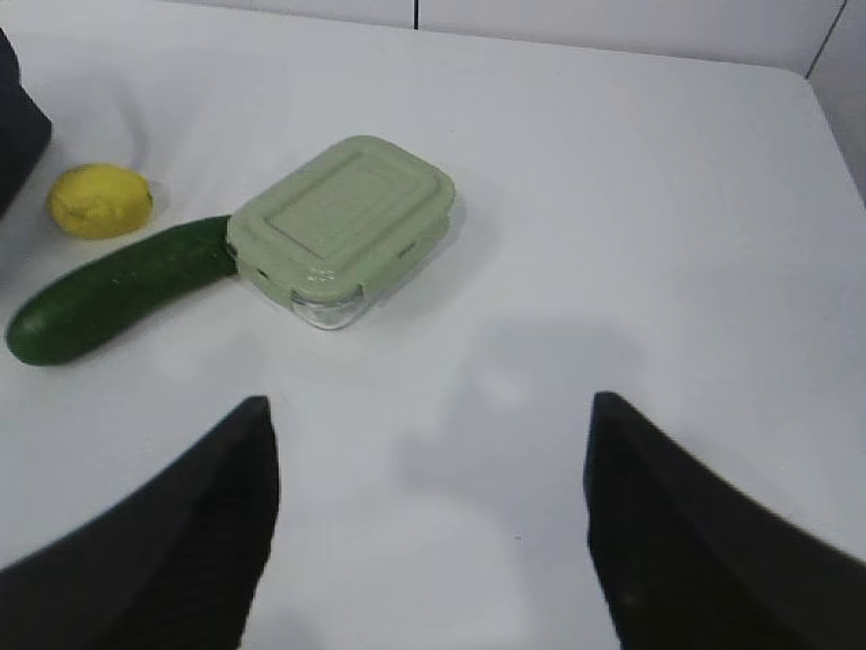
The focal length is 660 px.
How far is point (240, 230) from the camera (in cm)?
40.9
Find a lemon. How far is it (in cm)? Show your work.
Position in the image: (99, 199)
Edge pixels: (100, 164), (100, 239)
Size in pixels = 239 − 164 = 75 px
Physical size ≈ 5.1 cm
Depth = focal length × physical size ÷ size in pixels = 660 × 5.1 ÷ 75 = 44.9 cm
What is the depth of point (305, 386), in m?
0.408
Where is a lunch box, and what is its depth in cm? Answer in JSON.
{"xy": [345, 225], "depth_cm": 41.2}
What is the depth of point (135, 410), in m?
0.395
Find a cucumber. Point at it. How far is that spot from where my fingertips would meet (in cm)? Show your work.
Where the fingertips would meet: pixel (429, 439), depth ≈ 12.1 cm
Cucumber: pixel (115, 287), depth ≈ 40.3 cm
Ahead = object depth − fingertip depth = 40.3 − 12.1 = 28.2 cm
Right of the fingertips ≈ -19.2 cm
Down from the fingertips ≈ -3.3 cm
Total distance = √(ahead² + right² + down²) = √(28.2² + (-19.2)² + (-3.3)²) = 34.3 cm
